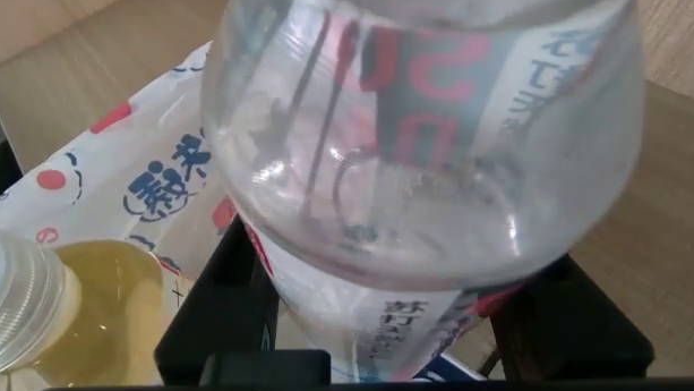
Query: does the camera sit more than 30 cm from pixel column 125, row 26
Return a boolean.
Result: true
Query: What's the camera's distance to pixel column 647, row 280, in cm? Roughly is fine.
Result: 24 cm
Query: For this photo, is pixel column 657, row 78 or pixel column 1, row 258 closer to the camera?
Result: pixel column 1, row 258
